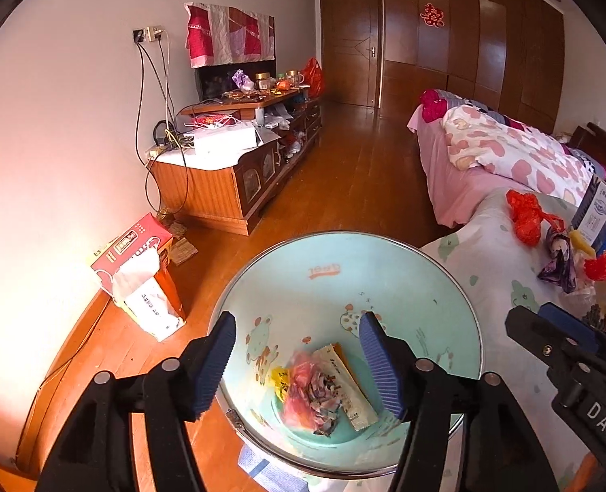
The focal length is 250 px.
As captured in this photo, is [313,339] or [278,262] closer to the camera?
[278,262]

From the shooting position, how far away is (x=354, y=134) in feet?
7.46

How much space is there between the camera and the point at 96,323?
77.5 cm

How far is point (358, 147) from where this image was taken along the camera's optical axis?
2025 mm

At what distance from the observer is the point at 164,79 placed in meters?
0.88

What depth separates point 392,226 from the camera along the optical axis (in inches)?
48.07

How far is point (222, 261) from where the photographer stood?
1040mm

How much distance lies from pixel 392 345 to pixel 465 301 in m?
0.15

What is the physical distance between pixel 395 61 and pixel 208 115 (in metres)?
2.69

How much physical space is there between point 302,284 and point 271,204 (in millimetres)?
1114

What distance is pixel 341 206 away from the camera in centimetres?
133.5

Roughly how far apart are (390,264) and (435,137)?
1381mm

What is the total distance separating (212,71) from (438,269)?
53.33 inches

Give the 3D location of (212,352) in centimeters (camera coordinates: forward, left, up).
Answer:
(8.0, 3.2, -3.8)

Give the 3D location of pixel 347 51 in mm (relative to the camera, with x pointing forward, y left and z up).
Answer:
(2835, -683, 2900)

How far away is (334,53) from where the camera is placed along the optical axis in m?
2.93

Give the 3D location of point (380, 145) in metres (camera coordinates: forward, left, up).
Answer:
(2.098, -0.713, 0.933)

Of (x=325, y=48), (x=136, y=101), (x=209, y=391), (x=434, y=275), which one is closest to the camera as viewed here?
(x=209, y=391)

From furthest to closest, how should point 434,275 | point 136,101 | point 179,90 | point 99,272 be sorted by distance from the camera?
point 179,90 → point 136,101 → point 99,272 → point 434,275

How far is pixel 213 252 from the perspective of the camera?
1081 mm

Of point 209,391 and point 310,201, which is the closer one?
point 209,391

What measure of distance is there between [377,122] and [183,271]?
2.79 m

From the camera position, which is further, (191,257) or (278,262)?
(191,257)
